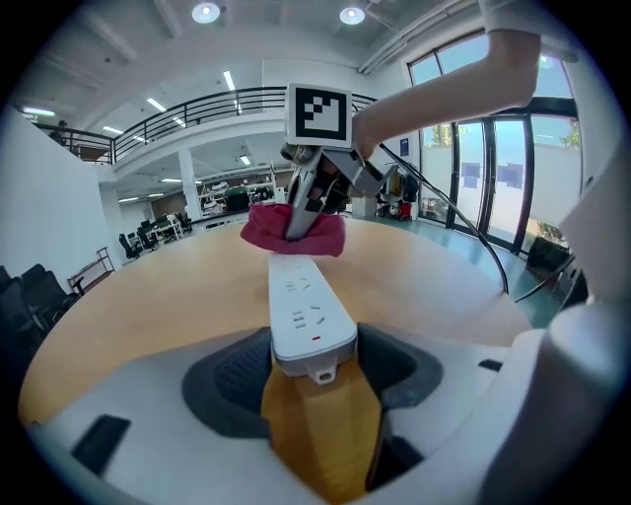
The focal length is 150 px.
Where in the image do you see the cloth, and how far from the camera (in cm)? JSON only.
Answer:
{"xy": [326, 238], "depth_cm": 21.2}

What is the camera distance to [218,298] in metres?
0.173

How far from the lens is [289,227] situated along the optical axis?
0.194 m

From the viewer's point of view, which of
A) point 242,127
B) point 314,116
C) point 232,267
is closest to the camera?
point 314,116

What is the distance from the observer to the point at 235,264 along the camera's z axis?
26.0cm

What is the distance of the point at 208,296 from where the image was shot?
6.94 inches

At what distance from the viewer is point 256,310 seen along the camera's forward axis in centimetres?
15.3

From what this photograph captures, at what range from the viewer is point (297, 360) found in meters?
0.073

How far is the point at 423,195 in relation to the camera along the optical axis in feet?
10.657

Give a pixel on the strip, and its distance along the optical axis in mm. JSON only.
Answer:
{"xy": [306, 314], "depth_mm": 99}

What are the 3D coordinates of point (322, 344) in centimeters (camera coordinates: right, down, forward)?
(0.5, 5.2, 7.7)

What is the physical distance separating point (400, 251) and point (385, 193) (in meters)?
4.387

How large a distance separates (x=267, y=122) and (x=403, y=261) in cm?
396.8

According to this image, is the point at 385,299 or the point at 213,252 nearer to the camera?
the point at 385,299

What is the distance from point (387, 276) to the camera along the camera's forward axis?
0.645 feet

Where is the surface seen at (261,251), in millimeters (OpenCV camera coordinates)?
(-115, -5, 315)

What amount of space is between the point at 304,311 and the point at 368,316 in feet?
0.250

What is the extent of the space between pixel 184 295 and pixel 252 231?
145 mm

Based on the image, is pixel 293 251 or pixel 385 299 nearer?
pixel 385 299
